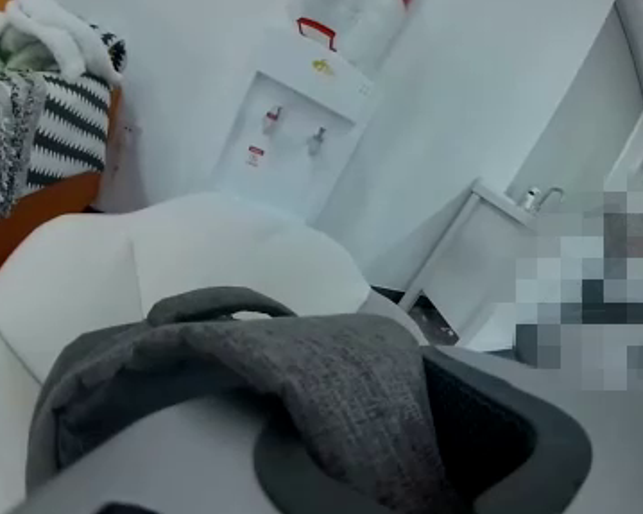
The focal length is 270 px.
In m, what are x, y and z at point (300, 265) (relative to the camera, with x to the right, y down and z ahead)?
(-0.042, 0.018, 0.551)

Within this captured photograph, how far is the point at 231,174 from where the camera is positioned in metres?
0.621

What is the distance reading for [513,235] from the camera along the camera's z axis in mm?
892

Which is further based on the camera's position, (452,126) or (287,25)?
(452,126)

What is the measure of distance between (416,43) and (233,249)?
868 millimetres

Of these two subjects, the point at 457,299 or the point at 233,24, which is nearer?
the point at 233,24

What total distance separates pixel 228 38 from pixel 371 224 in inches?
33.29

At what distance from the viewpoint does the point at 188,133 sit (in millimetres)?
802

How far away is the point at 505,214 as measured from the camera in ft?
3.054

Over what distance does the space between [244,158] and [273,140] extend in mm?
77

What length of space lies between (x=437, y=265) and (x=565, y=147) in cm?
129.7

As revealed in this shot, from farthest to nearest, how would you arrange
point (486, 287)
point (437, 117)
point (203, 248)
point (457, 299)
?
point (457, 299) > point (486, 287) > point (437, 117) > point (203, 248)

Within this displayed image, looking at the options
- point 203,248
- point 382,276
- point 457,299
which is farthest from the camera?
point 382,276

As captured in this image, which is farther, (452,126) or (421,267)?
(421,267)

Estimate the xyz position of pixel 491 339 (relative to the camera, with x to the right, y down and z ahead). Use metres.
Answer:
(0.735, 0.401, 1.044)

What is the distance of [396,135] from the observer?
0.908 meters

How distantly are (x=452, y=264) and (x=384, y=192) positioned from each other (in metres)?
0.492

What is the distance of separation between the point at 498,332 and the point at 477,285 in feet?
0.821

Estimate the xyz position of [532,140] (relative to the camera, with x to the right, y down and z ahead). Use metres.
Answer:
(1.047, -0.585, 1.002)

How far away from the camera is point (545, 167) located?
129.3 centimetres

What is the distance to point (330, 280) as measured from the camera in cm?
57.0

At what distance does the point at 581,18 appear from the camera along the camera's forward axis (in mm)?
602

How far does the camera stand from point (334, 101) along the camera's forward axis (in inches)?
20.97
